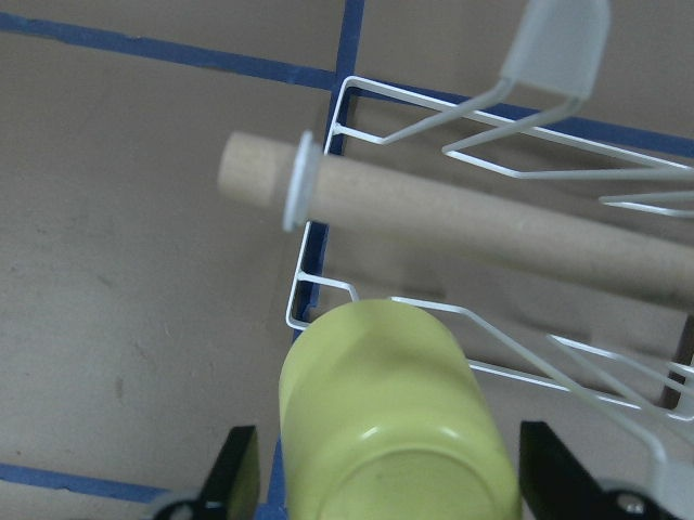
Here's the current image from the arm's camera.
can see the cup: yes
pixel of the wooden dowel: (488, 228)
